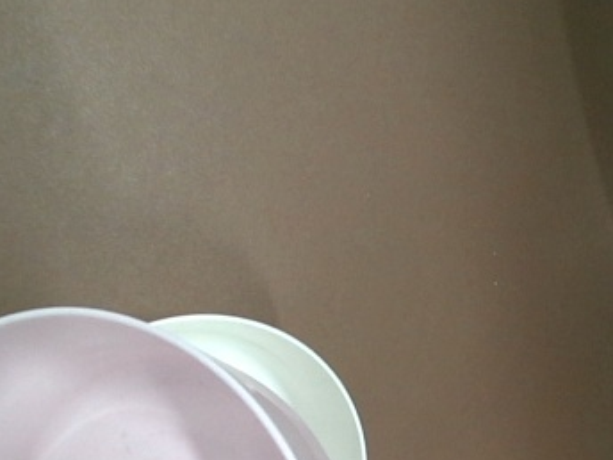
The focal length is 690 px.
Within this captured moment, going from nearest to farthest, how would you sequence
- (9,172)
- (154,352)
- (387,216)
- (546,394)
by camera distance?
(154,352), (9,172), (387,216), (546,394)

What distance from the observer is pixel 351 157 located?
300 millimetres

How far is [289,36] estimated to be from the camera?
0.293 m

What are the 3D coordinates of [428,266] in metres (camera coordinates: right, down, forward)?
(0.056, 0.017, 0.312)

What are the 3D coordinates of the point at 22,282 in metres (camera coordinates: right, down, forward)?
(-0.100, 0.019, 0.257)

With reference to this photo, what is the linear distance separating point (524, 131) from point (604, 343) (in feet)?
0.393

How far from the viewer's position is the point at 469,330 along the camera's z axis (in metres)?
0.318

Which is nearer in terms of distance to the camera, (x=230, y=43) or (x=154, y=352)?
(x=154, y=352)

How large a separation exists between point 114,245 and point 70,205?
20 millimetres

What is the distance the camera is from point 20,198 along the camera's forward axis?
25.8 centimetres

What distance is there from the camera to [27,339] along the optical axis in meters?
0.167

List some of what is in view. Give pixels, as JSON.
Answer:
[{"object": "white bowl", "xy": [300, 394]}]

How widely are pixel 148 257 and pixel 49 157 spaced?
4.9cm

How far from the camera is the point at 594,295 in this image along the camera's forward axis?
343 millimetres

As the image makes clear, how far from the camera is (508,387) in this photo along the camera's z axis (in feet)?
1.065

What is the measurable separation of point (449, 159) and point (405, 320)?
7.6cm

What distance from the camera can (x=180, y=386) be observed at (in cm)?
18.7
